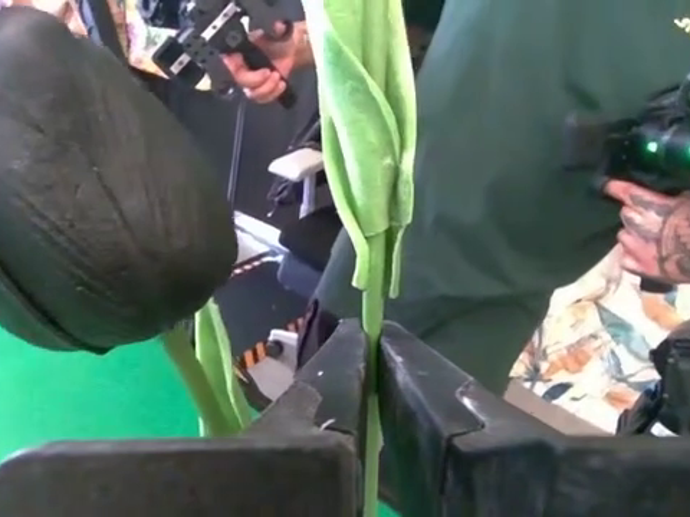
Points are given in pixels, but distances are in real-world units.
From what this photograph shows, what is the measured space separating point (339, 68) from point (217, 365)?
0.064m

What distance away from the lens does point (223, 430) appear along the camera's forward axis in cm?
9.0

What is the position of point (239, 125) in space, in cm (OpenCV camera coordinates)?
(-57.9, -72.5, 252.3)

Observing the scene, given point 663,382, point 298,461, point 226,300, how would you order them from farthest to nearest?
point 226,300, point 663,382, point 298,461

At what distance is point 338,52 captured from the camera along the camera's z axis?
3.57 inches

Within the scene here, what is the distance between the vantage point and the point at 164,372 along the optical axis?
45.3 cm

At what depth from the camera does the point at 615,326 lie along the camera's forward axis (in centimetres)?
158.4

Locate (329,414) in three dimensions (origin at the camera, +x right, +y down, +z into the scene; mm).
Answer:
(-2, 21, 63)

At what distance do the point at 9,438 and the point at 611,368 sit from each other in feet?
5.746

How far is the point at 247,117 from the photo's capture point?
2493mm

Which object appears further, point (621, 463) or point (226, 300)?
point (226, 300)

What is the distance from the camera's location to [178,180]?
6.1 cm

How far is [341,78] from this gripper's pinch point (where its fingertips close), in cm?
5.9

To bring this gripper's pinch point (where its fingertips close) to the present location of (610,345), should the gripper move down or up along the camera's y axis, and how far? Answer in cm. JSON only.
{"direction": "down", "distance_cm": 27.6}

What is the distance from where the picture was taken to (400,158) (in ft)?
0.326

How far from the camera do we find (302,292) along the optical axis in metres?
1.348

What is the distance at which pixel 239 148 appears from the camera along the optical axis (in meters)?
2.596

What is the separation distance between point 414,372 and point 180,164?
4.8cm

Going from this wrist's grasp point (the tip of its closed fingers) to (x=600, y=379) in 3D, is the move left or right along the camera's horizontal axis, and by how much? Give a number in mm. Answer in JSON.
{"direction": "right", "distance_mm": 885}

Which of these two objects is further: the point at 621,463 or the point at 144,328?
the point at 144,328

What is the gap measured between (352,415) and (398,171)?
2.17 inches

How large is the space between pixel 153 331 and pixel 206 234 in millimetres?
16

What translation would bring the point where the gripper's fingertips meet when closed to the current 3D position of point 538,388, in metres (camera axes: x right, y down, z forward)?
(0.712, 0.465, 1.641)

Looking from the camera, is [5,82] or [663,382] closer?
[5,82]

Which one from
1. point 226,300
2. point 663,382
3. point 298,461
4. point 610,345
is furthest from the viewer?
point 226,300

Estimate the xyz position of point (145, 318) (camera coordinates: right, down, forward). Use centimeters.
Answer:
(-2.7, 0.8, 6.3)

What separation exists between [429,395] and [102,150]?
55 mm
